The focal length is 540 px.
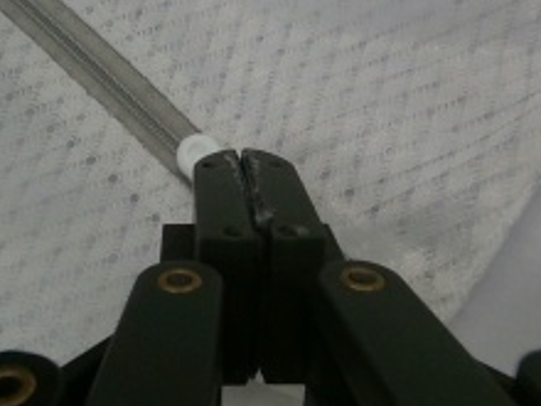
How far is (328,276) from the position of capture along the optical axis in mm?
72

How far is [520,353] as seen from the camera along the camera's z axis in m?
0.108

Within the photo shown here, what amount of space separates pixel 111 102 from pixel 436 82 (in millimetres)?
81

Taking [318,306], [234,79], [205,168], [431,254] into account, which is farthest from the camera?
[234,79]

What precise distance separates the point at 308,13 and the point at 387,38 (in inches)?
0.88

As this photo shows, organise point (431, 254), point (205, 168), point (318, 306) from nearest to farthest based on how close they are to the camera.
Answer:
1. point (318, 306)
2. point (205, 168)
3. point (431, 254)

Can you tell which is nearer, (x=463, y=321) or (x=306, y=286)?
(x=306, y=286)

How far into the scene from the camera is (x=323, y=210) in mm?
125

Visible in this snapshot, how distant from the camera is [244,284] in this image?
7.6 cm

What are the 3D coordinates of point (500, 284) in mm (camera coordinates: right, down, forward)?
(46, 16, 114)

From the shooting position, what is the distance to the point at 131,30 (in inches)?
5.72

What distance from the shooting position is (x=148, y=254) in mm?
111

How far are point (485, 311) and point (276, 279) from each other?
0.057 metres

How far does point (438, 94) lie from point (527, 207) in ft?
0.107

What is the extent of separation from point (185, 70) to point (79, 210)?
47 millimetres

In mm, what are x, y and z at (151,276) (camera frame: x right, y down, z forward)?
(-16, 10, 69)

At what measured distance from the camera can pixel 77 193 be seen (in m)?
0.128

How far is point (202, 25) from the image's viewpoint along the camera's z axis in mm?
147

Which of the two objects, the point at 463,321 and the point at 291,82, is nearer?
the point at 463,321

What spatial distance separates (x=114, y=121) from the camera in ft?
0.441

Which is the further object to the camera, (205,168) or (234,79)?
(234,79)

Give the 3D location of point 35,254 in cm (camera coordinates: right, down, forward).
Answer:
(-5.5, 1.2, 11.9)

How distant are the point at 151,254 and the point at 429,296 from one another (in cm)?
5.8
